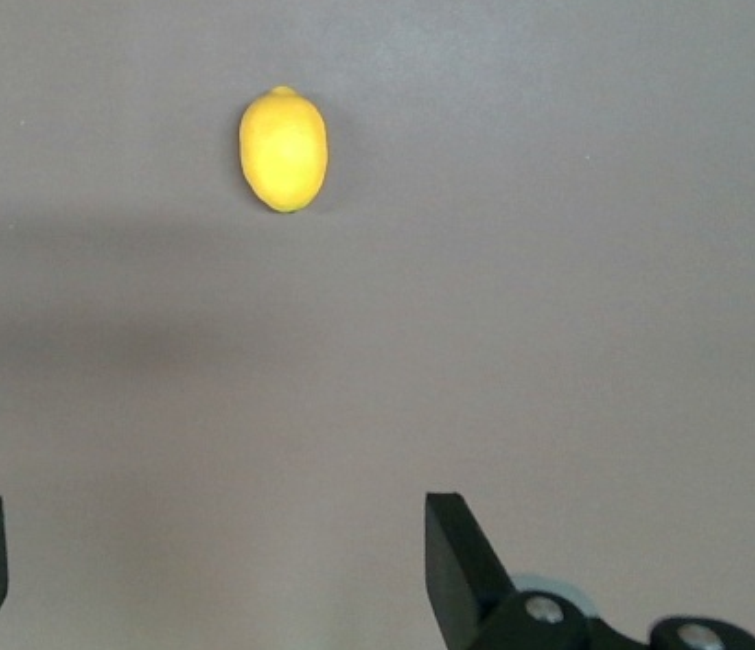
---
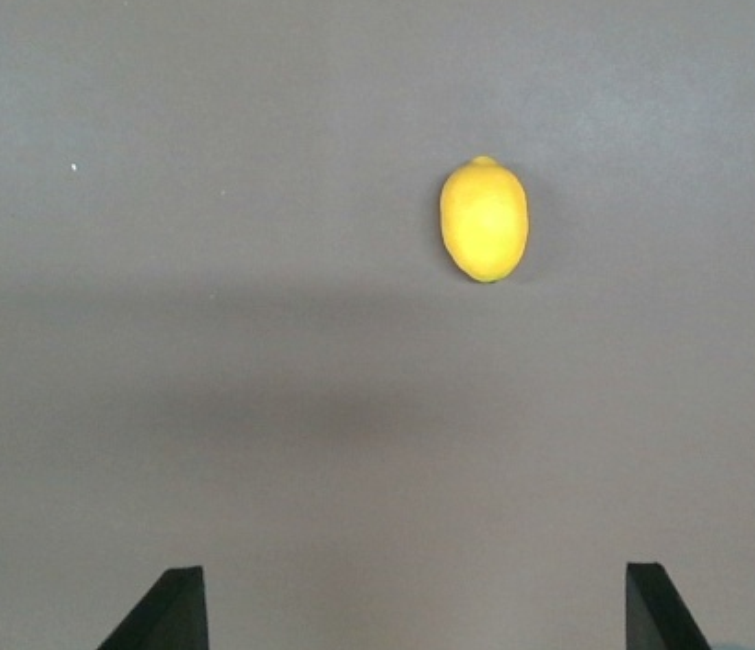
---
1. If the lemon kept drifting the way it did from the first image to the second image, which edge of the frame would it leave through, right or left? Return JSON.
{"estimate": "right"}
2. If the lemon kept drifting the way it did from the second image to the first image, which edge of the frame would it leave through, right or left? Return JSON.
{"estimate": "left"}
